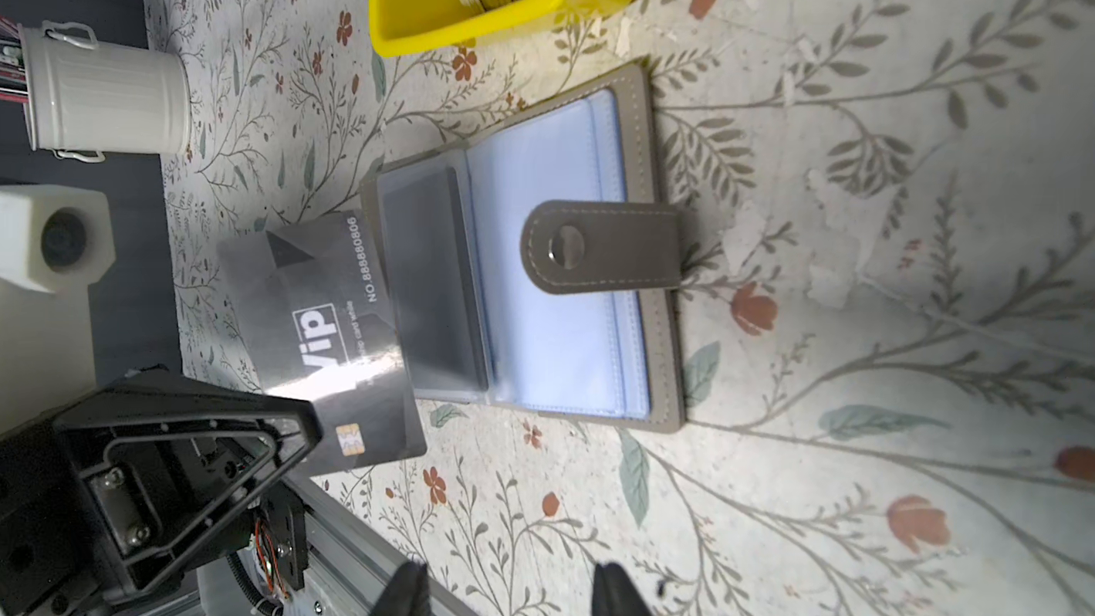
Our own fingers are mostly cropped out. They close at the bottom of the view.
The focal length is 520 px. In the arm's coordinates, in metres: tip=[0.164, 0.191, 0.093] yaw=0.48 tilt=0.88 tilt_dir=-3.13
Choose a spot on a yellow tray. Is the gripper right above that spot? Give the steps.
Yellow tray: at (416, 11)
Going straight down, the gripper lands at: (716, 453)
Gap right in the picture ~ -0.102 m
Gap up in the picture ~ 0.135 m
Picture right, in the arm's axes = (cos(yaw), sin(yaw)) = (cos(0.48), sin(0.48)) = (0.887, 0.462)
Picture up, in the arm's axes = (-sin(yaw), cos(yaw)) = (-0.462, 0.887)
Move = gap right * picture right + gap up * picture up = -0.102 * (0.887, 0.462) + 0.135 * (-0.462, 0.887) = (-0.153, 0.073) m
Target = tip + move = (0.164, 0.191) + (-0.153, 0.073) = (0.011, 0.264) m
Length of the move = sqrt((-0.153)**2 + 0.073**2) = 0.170 m
Lined up (within 0.02 m)? 0.170 >= 0.02, so no
